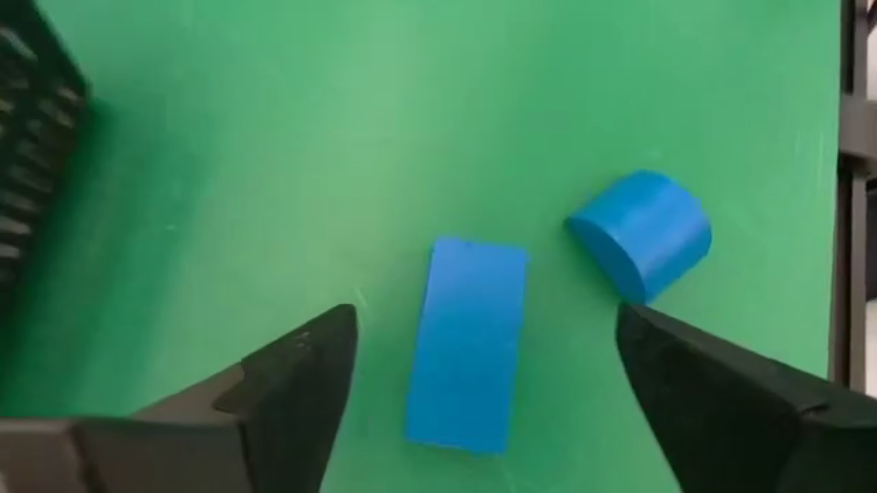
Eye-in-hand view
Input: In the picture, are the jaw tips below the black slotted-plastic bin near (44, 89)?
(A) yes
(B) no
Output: (A)
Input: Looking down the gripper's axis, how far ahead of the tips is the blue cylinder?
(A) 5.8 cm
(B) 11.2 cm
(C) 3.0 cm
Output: (C)
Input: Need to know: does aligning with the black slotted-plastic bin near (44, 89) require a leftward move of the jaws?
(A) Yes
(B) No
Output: (A)
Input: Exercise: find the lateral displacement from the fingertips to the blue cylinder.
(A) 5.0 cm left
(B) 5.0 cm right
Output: (B)
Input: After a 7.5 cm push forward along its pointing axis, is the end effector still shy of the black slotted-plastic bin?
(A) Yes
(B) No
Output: (B)
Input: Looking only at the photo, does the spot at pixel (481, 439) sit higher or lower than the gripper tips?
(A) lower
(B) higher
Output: (A)
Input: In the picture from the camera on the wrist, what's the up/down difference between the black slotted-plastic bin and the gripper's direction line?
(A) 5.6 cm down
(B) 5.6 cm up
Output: (B)
